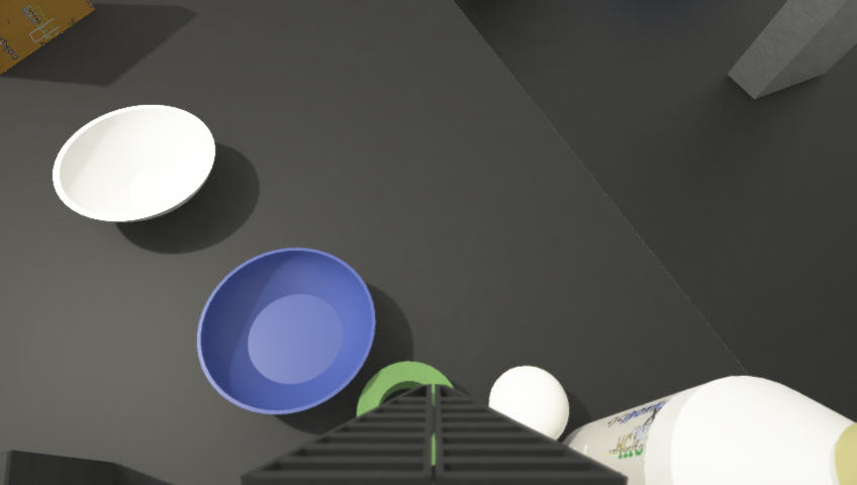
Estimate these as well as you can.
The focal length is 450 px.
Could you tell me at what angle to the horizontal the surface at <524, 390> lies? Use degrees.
24 degrees
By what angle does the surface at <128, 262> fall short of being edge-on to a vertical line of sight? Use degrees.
90 degrees
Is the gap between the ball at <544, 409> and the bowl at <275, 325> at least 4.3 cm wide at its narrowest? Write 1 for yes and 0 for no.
1
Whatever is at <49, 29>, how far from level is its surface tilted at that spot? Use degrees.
90 degrees
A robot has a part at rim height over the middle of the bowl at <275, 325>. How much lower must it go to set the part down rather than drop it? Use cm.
2.3 cm
